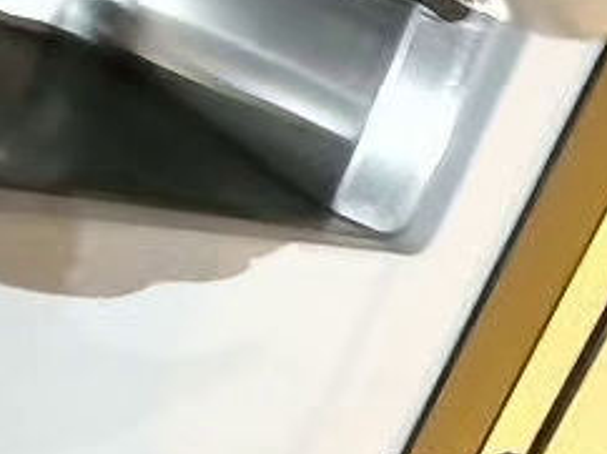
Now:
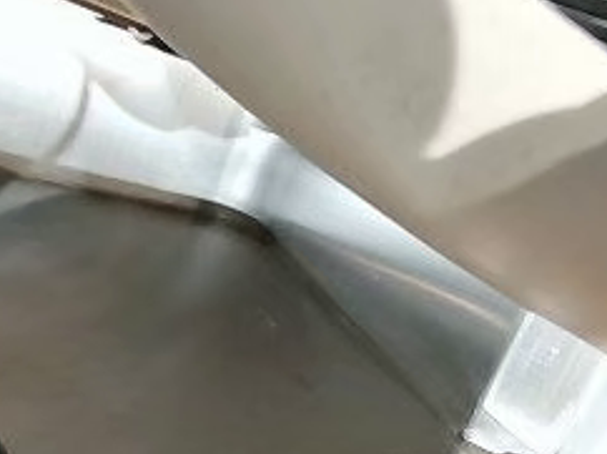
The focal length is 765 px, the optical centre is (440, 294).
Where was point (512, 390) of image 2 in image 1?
[375, 167]
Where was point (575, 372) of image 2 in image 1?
[428, 144]
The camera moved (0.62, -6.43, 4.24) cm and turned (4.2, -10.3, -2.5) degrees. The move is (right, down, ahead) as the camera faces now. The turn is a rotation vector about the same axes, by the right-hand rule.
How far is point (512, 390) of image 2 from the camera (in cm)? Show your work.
Match in image 1: (375, 167)
Lens distortion: small
Corrected for the turn = (375, 167) rotated by (-4.2, 10.3, 2.5) degrees = (517, 224)
Parallax in y = 224 − 390 = -166 px
Pixels from centre = 224 − 294 = -70 px
Depth = (focal length × move down − pixels from centre × move ahead) / parallax = (765 × (-6.43) − (-70) × 4.24) / (-166) = (-4918.95 − (-296.8)) / (-166) = -4622.15 / (-166) = 27.8 cm
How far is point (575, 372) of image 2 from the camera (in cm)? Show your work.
Match in image 1: (428, 144)
Lens distortion: small
Corrected for the turn = (428, 144) rotated by (-4.2, 10.3, 2.5) degrees = (571, 203)
Parallax in y = 203 − 372 = -169 px
Pixels from centre = 203 − 294 = -91 px
Depth = (focal length × move down − pixels from centre × move ahead) / parallax = (765 × (-6.43) − (-91) × 4.24) / (-169) = (-4918.95 − (-385.84)) / (-169) = -4533.11 / (-169) = 26.8 cm
